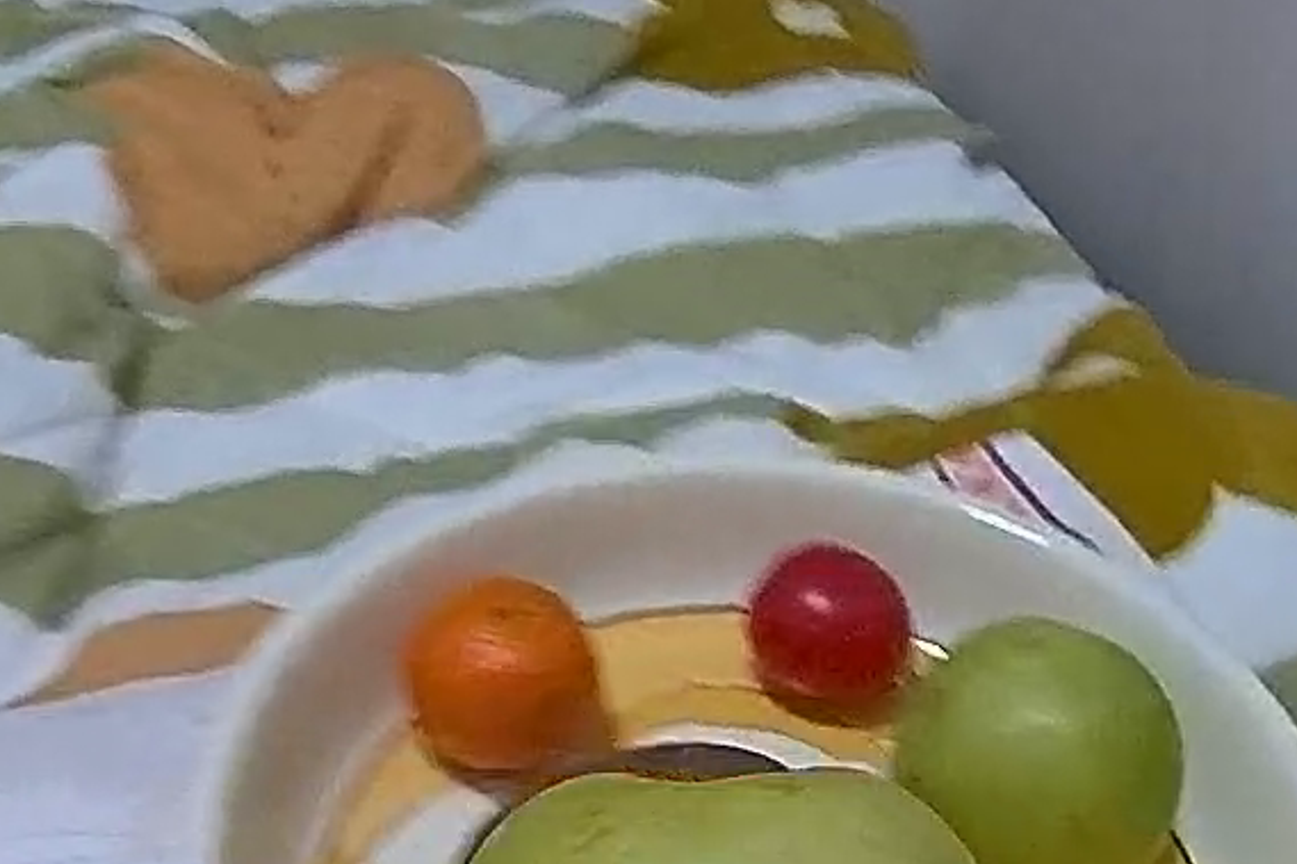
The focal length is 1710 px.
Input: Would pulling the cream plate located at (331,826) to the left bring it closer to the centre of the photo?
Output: No
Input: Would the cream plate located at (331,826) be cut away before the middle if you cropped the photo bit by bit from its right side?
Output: No
